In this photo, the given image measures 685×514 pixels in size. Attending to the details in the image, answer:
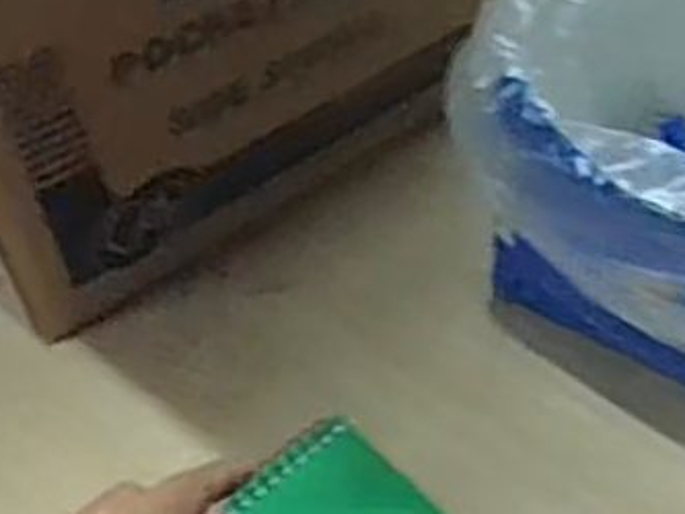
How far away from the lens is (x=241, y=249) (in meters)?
0.66

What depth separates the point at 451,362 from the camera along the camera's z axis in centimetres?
60.3

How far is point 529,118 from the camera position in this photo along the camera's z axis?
0.49 meters

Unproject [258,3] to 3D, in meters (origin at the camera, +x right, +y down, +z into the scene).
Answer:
(-0.036, -0.118, 0.604)

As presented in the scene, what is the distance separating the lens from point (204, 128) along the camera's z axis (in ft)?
2.03

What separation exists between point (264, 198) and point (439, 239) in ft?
0.31

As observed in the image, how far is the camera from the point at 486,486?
538 millimetres

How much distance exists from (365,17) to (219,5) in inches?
3.70

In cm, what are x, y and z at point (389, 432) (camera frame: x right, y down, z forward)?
(2.2, 8.3, 57.1)

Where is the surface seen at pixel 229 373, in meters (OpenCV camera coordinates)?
(-0.053, 0.058, 0.615)

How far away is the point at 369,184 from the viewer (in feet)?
2.28

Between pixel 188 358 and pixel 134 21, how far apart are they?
0.16 metres

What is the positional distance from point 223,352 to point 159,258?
5.8 centimetres

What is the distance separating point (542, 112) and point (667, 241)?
0.08 meters

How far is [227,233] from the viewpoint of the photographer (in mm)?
655

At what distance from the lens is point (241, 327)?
2.064 ft

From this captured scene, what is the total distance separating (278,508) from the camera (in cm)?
44.0
